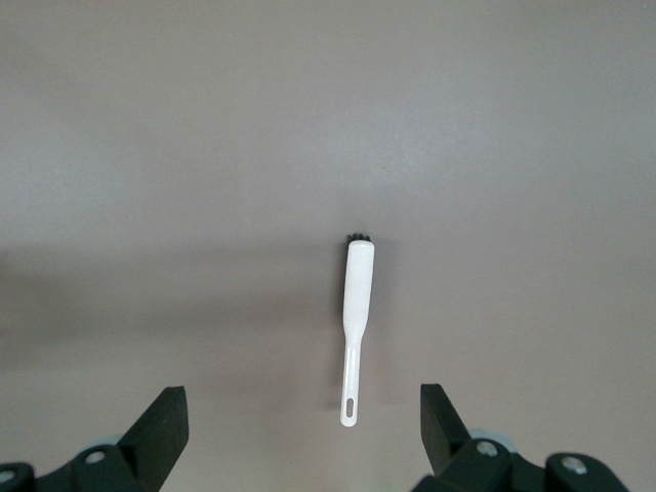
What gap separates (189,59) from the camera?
597mm

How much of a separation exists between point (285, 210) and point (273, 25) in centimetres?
27.7

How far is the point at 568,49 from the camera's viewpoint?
589mm

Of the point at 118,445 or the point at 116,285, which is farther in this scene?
the point at 116,285

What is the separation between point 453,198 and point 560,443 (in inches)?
18.52

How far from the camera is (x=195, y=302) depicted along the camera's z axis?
652 mm

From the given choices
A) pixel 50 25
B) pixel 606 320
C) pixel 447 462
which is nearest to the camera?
pixel 447 462

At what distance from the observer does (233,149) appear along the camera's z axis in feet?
2.020

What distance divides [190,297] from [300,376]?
22.7cm

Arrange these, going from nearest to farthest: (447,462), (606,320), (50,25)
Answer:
(447,462), (50,25), (606,320)

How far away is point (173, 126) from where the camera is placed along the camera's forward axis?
61.1 cm

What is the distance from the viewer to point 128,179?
2.047 ft

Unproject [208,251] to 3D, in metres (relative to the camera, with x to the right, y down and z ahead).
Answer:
(-0.197, 0.007, 0.640)

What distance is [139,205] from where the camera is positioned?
630mm

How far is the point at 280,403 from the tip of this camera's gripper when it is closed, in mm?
557

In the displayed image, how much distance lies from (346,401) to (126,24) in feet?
2.152

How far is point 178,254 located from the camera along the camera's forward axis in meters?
0.641

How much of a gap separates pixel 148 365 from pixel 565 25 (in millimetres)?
849

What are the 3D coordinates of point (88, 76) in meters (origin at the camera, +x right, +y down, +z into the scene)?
(-0.370, -0.262, 0.601)

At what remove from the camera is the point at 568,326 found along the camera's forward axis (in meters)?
0.653

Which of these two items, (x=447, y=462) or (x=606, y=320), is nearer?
(x=447, y=462)

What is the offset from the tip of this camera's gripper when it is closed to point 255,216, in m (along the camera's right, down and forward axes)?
(-0.108, -0.109, 0.467)

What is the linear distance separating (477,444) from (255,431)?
653 mm

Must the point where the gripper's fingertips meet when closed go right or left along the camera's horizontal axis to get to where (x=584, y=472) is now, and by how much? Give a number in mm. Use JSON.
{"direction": "right", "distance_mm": 73}

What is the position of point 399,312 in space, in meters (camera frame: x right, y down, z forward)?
(0.113, 0.106, 0.653)

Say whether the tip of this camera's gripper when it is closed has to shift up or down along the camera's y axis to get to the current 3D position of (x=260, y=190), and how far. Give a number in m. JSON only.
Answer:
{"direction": "up", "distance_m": 0.150}
